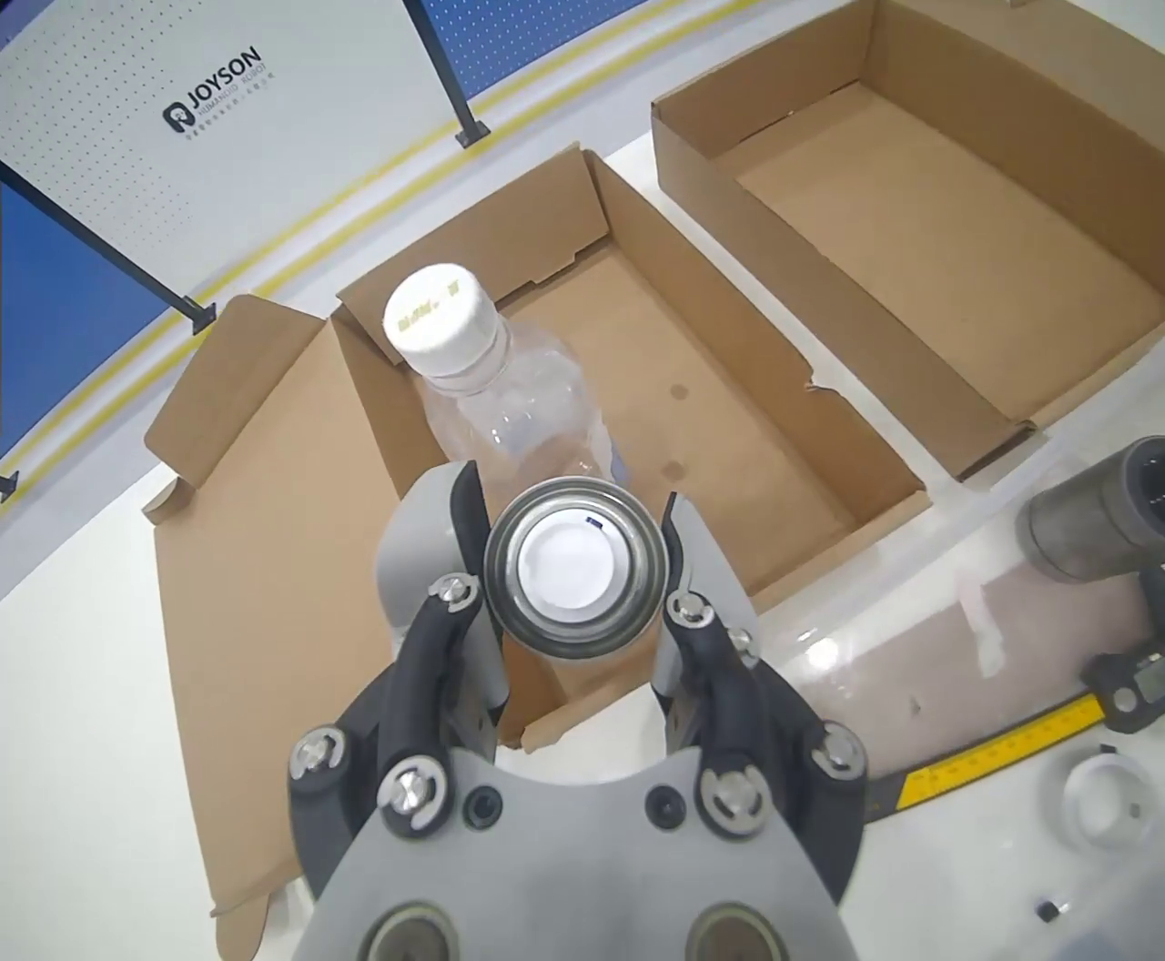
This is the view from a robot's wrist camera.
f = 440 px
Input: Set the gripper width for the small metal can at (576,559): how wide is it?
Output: 4.5 centimeters
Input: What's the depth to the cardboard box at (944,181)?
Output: 29.4 centimeters
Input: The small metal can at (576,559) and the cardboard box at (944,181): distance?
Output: 41.3 centimeters
